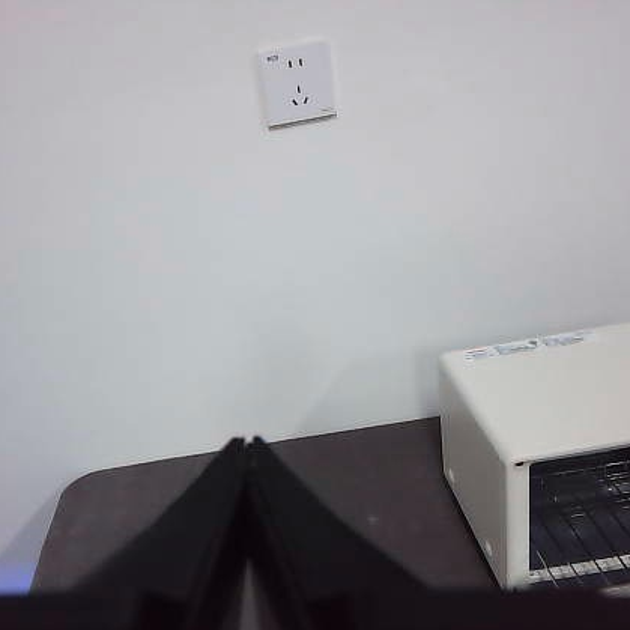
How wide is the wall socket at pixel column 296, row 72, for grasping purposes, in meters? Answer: 0.087 metres.
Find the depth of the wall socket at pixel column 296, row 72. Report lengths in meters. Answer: 0.822 metres.
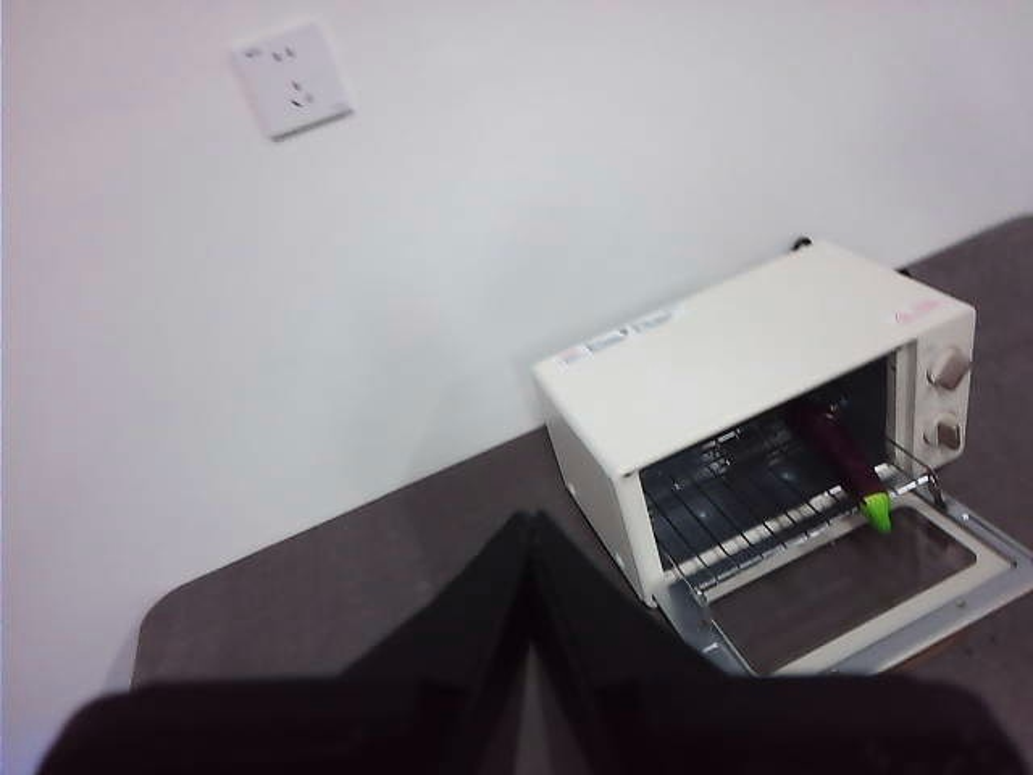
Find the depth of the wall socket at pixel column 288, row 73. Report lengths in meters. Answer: 0.713 metres.
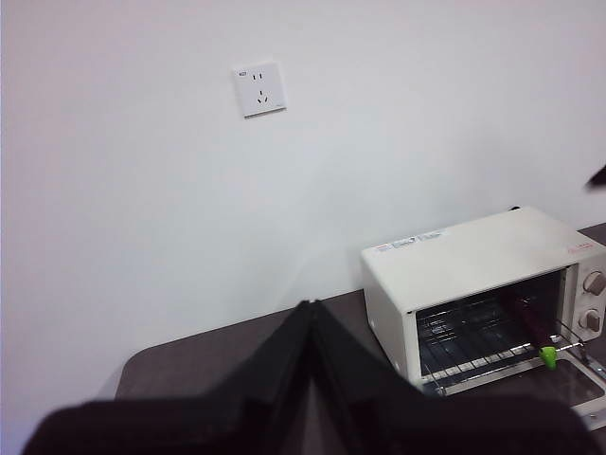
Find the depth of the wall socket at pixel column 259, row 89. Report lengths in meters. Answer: 0.831 metres.
